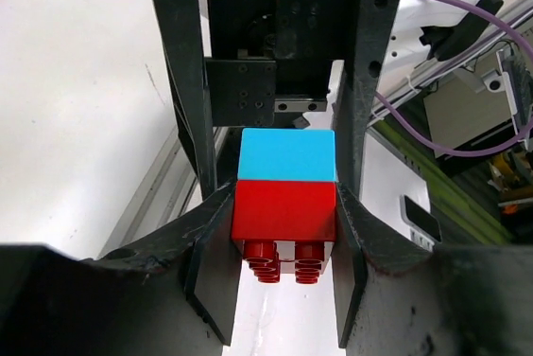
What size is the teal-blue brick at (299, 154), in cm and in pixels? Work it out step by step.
Real span ≈ 3.2 cm
Endpoints: (240, 153), (335, 156)
Apparent span = √((335 - 240)² + (156 - 153)²) = 95 px
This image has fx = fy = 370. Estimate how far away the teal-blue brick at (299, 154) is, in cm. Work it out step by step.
Distance = focal length · real span / apparent span = 370 · 3.2 / 95 = 12.5 cm
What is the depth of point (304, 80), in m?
0.24
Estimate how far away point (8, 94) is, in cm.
41.3
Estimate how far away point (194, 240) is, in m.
0.08
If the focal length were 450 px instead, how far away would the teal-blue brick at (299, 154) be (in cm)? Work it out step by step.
Distance = focal length · real span / apparent span = 450 · 3.2 / 95 = 15.2 cm
